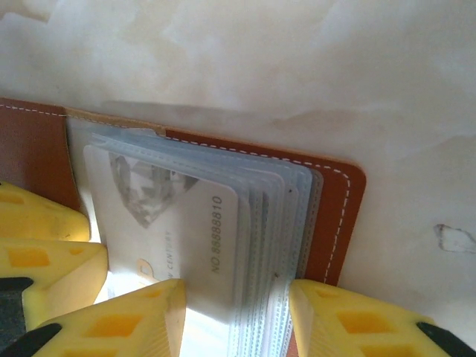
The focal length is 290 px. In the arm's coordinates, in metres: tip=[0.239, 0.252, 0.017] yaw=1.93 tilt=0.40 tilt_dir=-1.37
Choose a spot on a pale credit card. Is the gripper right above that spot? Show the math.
Pale credit card: pixel (187, 224)
Going straight down, the gripper lands at: (240, 292)
Offset right in the image ~ -0.013 m
Offset up in the image ~ 0.026 m
Image right, in the arm's axes = (cos(yaw), sin(yaw)) = (cos(1.93), sin(1.93)) = (-0.352, 0.936)
Image up, in the arm's axes = (-sin(yaw), cos(yaw)) = (-0.936, -0.352)
Move = offset right * image right + offset up * image up = -0.013 * (-0.352, 0.936) + 0.026 * (-0.936, -0.352) = (-0.020, -0.021) m
New position = tip + move = (0.239, 0.252) + (-0.020, -0.021) = (0.219, 0.231) m
Distance to move = sqrt((-0.020)**2 + (-0.021)**2) = 0.029 m
Lined up (within 0.02 m)? 0.029 >= 0.02, so no
